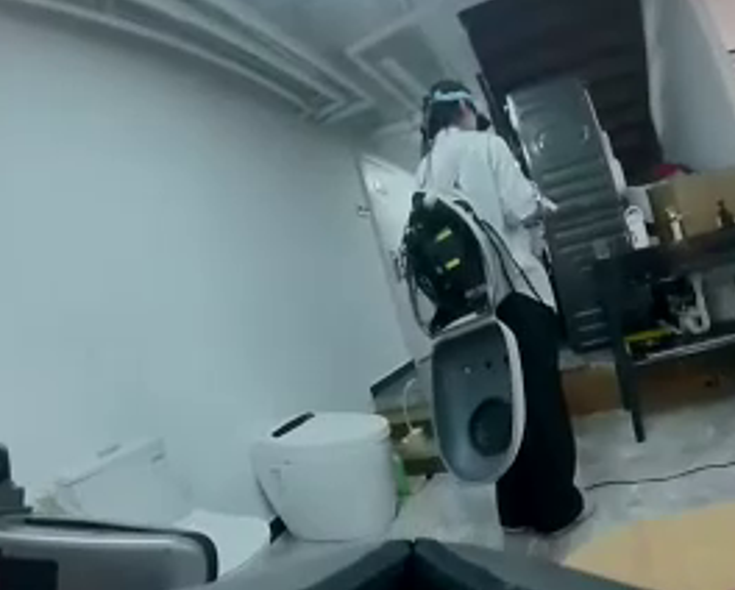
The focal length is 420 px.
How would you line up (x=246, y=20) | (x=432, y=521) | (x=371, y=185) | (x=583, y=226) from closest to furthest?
(x=432, y=521), (x=246, y=20), (x=583, y=226), (x=371, y=185)

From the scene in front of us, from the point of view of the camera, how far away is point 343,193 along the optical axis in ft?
11.52

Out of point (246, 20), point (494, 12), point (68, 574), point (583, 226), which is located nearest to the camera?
point (68, 574)

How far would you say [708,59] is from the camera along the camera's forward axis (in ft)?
6.17

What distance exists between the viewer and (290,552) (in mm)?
1621

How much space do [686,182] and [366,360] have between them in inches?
90.59

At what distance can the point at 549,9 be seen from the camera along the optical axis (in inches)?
98.68

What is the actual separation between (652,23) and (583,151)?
4.794ft

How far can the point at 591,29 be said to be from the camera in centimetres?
257.3

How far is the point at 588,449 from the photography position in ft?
5.55

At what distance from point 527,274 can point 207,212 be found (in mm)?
1616

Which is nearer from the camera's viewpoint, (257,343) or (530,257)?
(530,257)

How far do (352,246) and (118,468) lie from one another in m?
2.49

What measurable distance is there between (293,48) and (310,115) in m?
0.87

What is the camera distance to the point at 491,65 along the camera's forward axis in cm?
294.7

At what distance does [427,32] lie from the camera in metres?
2.70

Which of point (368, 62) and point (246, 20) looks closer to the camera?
point (246, 20)

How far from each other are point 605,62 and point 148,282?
3.39 meters

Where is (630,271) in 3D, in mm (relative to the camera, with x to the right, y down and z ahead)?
(1073, -119, 1541)

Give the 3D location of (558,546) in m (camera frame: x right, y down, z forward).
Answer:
(0.605, 0.804, 1.119)

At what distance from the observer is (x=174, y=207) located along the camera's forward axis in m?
1.92

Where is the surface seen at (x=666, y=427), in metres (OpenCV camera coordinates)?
(1.373, 0.586, 1.590)

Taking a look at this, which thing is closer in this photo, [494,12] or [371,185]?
[494,12]
